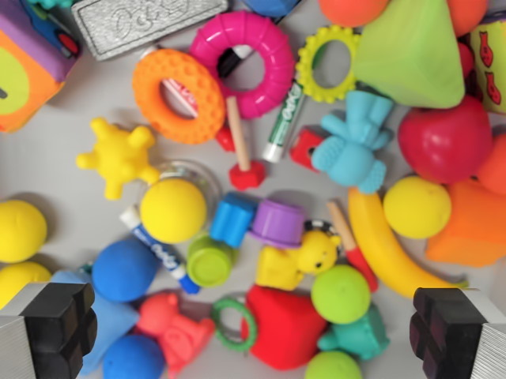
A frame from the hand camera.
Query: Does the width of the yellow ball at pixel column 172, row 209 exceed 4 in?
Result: No.
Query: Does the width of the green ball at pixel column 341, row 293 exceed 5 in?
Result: No.
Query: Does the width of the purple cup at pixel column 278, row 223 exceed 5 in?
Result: No.
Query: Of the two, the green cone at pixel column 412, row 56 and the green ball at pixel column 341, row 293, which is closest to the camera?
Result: The green cone, it seems.
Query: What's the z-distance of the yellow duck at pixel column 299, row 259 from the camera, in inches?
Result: Roughly 16.1 in.
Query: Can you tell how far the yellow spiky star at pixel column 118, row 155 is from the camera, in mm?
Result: 355 mm, roughly.
